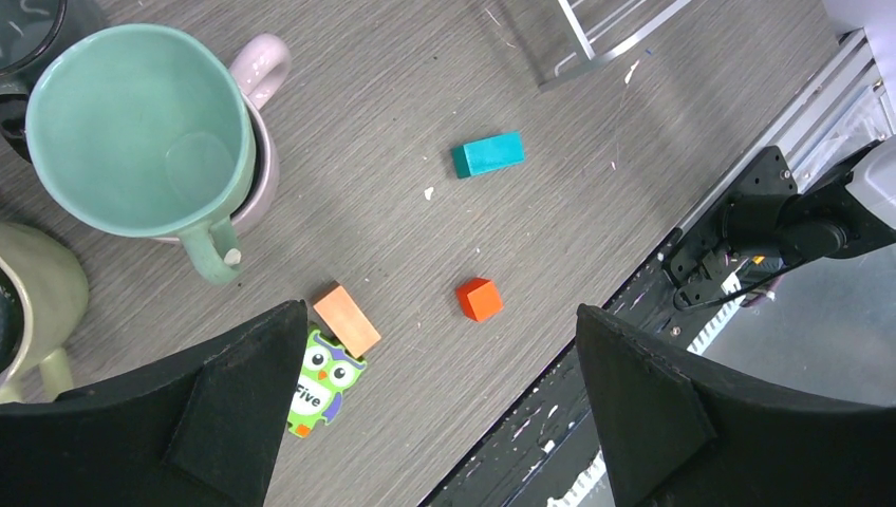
The pale green mug at pixel (141, 139): how wide? Round it. Write numbers in words.
nine centimetres
Not the length, the width: how wide is the orange block at pixel (477, 293)? Round it. Write numbers in words.
three centimetres
Please report the distance between the lens and the teal block at pixel (486, 155). Round it. Write numbers in words.
thirty-five centimetres
